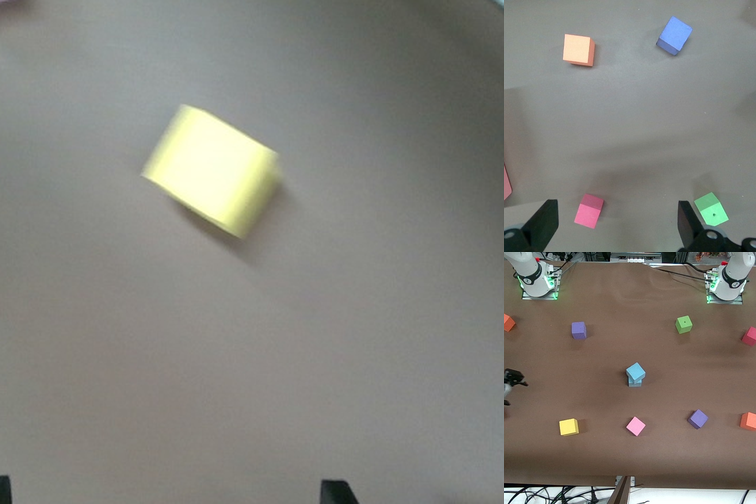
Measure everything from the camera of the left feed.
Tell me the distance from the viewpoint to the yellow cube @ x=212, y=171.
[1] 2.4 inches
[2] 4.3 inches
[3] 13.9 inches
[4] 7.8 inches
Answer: [3] 13.9 inches
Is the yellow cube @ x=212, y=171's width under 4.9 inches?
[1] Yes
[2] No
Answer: [1] Yes
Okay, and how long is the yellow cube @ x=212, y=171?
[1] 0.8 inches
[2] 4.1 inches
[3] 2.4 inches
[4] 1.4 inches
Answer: [2] 4.1 inches
